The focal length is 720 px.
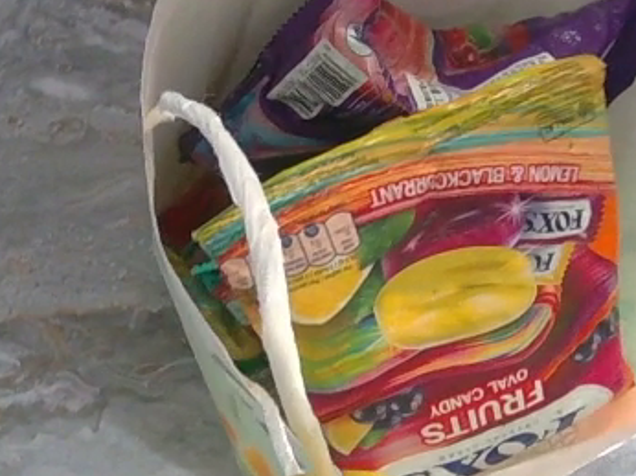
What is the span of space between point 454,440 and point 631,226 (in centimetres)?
11.1

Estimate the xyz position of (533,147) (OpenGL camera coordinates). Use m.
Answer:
(0.066, 0.027, -0.220)

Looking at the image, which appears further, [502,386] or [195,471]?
[195,471]

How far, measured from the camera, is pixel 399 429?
9.24 inches

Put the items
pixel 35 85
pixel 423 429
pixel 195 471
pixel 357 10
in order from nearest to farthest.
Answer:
1. pixel 357 10
2. pixel 423 429
3. pixel 195 471
4. pixel 35 85

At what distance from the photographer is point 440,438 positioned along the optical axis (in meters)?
0.239

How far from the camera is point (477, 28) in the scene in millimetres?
258

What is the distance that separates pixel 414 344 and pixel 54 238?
25.4cm

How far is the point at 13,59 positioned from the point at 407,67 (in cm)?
29.5

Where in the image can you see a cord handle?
(260,260)

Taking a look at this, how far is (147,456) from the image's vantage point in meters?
0.386

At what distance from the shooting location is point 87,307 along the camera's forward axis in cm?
40.0

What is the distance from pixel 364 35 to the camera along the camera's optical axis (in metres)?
0.212

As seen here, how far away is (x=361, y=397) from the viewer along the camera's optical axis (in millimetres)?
229

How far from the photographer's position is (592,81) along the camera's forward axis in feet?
0.737

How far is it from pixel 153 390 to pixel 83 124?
162 millimetres

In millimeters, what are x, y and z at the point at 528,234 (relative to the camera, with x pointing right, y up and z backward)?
(66, 1, -225)

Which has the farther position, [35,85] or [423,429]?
[35,85]
